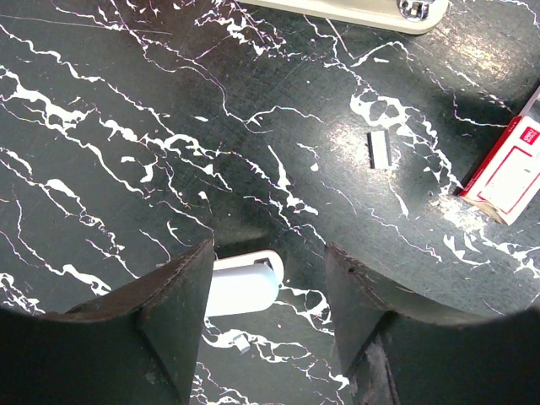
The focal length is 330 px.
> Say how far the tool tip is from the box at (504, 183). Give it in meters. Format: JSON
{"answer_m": 0.190}
